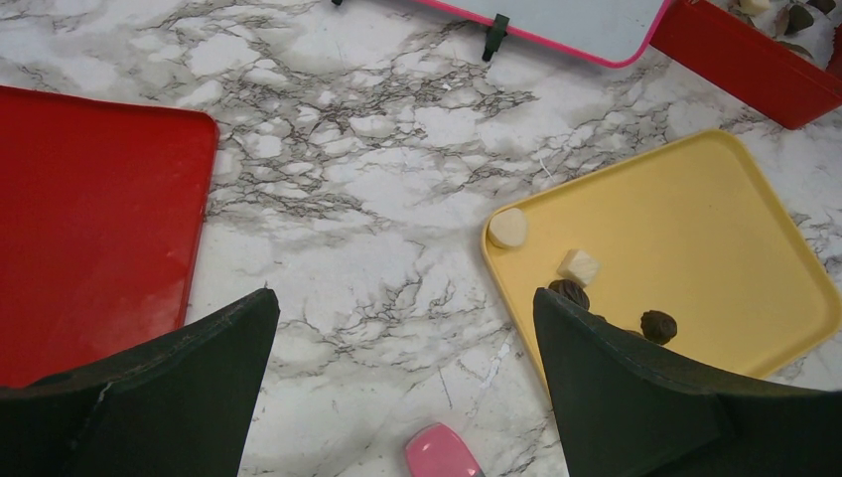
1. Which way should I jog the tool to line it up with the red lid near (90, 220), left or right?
Left.
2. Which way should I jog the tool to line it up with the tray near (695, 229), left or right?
Right.
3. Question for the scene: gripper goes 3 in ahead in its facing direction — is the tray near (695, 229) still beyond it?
Yes.
